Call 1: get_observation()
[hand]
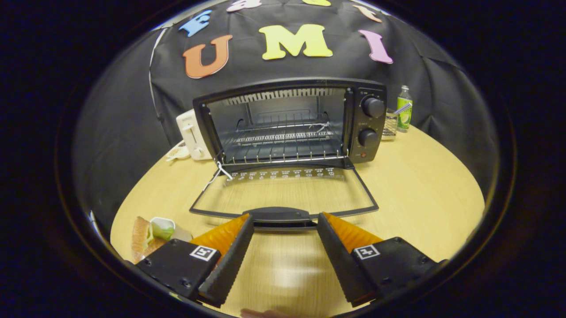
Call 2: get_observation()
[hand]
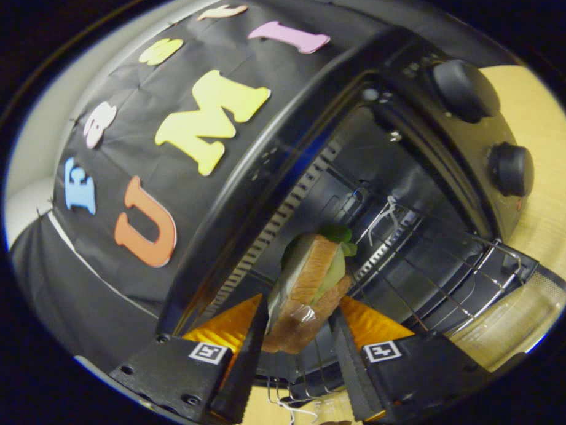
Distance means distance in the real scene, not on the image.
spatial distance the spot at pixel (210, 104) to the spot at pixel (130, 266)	80.2 centimetres
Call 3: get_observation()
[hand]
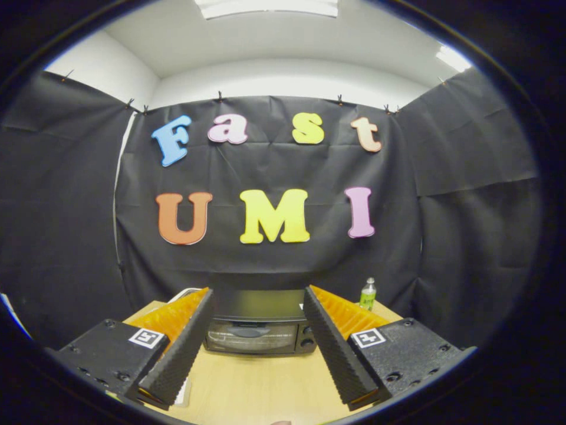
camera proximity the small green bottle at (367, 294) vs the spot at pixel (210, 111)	the small green bottle at (367, 294)
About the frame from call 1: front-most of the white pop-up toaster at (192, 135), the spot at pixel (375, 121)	the spot at pixel (375, 121)
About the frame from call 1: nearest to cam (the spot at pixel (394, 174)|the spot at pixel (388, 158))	the spot at pixel (394, 174)
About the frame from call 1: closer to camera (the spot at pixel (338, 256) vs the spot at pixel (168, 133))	the spot at pixel (338, 256)
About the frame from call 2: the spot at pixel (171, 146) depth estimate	59.1 centimetres
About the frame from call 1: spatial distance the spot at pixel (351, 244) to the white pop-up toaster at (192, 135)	41.9 centimetres
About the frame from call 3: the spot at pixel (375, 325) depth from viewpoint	8.1 centimetres
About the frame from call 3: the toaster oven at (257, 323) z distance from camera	41.1 centimetres
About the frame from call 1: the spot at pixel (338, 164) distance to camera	26.9 centimetres
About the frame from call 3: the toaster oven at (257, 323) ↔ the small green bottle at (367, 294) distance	46.6 centimetres
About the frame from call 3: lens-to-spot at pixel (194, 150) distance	104.9 centimetres
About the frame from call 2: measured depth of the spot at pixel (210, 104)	55.8 centimetres
